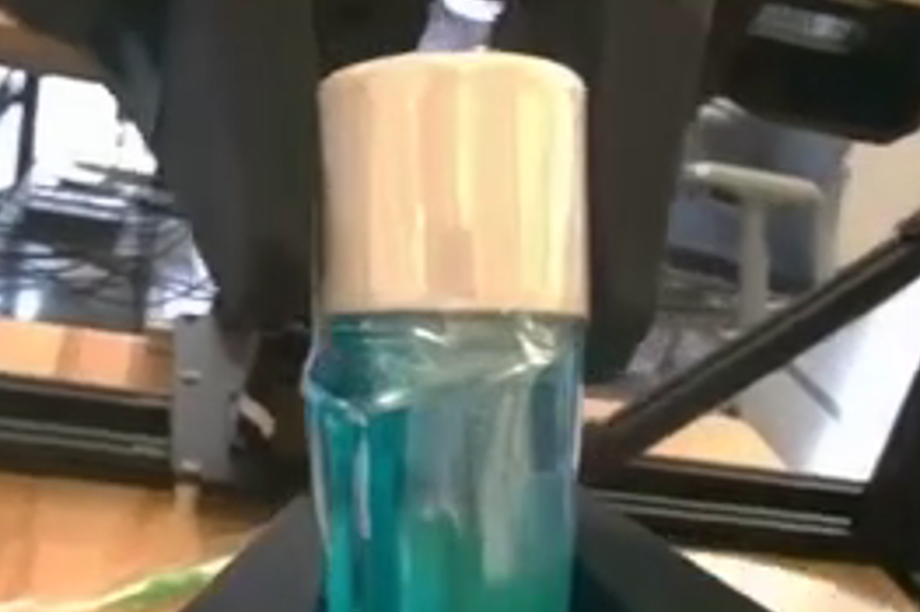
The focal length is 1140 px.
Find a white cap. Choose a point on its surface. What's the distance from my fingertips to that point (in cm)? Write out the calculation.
Where the fingertips would meet: pixel (444, 537), depth ≈ 11.0 cm
White cap: pixel (453, 173), depth ≈ 8.4 cm
Forward = object depth − fingertip depth = 8.4 − 11.0 = -2.6 cm
Right of the fingertips ≈ -0.2 cm
Down from the fingertips ≈ -3.1 cm
Distance = √(forward² + right² + down²) = √((-2.6)² + (-0.2)² + (-3.1)²) = 4.1 cm
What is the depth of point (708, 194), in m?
2.450
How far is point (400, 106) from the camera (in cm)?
8.5
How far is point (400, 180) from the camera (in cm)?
8.5
